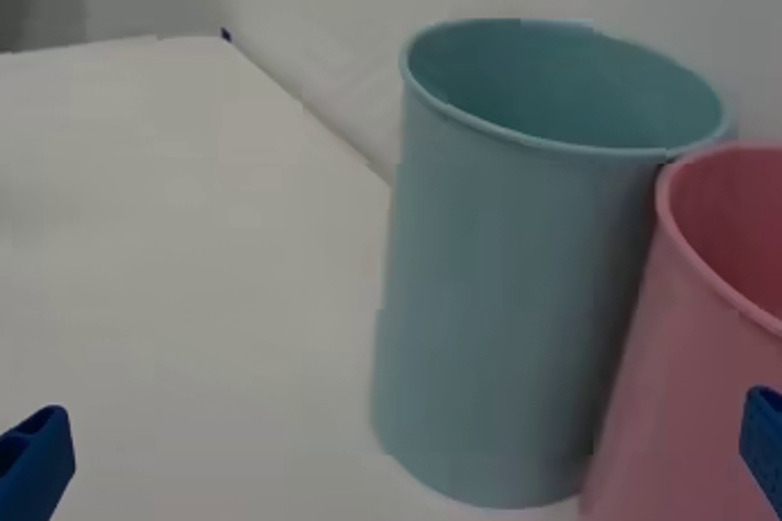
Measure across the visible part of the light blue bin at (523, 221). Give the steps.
Actual span ≈ 26.4 cm
Edge pixels: (407, 470), (590, 31)
Span in pixels = √((590 − 407)² + (470 − 31)²) = 476 px
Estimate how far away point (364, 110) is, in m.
0.80
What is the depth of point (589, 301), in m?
0.41
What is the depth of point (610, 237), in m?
0.39
